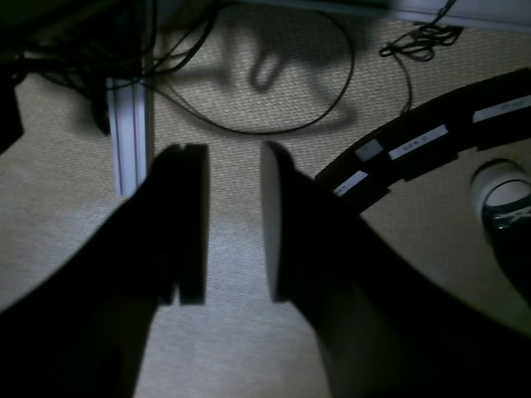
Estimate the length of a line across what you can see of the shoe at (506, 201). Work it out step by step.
True size ~ 12.8 cm
Endpoints: (495, 160), (513, 226)
Size in the image = sqrt((513 - 495)**2 + (226 - 160)**2) = 68 px
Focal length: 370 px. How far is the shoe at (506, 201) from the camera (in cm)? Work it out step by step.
Distance = focal length * true size / size in the image = 370 * 12.8 / 68 = 69.6 cm
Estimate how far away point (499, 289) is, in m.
0.935
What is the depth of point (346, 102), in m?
0.703
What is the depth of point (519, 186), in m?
0.699
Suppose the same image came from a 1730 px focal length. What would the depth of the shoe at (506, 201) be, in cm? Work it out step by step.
Distance = focal length * true size / size in the image = 1730 * 12.8 / 68 = 325.6 cm
